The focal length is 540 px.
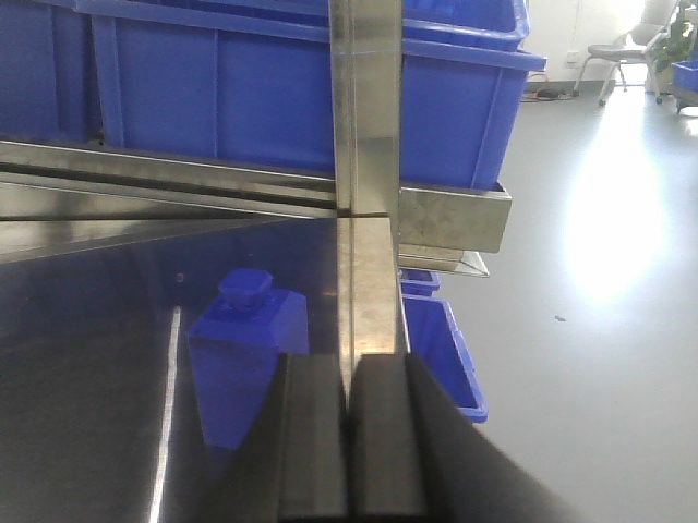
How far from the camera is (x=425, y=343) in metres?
1.193

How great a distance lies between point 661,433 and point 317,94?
1.131 meters

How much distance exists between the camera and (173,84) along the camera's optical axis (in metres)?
0.555

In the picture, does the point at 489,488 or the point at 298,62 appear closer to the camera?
the point at 489,488

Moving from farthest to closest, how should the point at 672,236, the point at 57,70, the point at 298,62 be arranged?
the point at 672,236 → the point at 57,70 → the point at 298,62

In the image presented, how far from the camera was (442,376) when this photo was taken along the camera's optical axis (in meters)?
1.100

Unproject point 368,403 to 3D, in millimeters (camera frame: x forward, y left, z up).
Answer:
(98, -4, -29)

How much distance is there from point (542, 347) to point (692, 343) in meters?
0.406

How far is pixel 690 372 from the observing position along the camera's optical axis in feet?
4.539

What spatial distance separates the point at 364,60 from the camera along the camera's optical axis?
472mm

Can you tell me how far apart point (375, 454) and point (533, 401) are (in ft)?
4.409

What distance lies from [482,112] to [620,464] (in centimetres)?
92.8

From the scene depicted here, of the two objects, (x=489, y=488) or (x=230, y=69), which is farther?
(x=230, y=69)

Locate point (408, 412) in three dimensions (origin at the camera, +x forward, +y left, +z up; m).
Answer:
(0.097, -0.011, -0.030)

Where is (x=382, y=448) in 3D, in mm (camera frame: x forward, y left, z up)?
(88, -6, -34)

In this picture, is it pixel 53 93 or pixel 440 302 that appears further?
pixel 440 302

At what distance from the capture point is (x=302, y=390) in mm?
99

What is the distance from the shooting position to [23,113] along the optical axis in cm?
61.3

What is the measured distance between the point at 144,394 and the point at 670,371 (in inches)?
57.46

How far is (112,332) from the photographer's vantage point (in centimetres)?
35.9

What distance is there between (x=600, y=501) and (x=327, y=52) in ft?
3.302

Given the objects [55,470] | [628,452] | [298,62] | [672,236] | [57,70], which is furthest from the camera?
[672,236]

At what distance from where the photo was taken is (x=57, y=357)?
0.337 m
